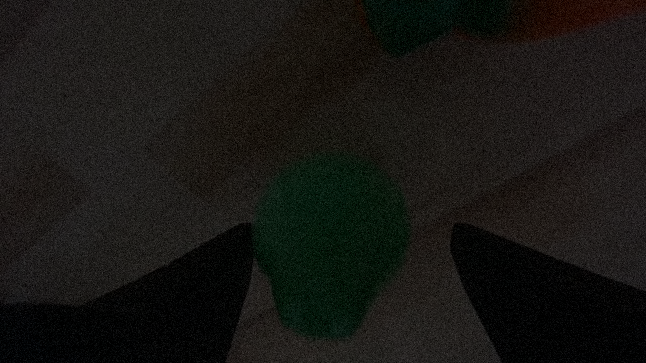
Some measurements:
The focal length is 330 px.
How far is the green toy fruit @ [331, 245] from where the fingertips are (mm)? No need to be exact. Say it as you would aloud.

Twenty-eight millimetres.

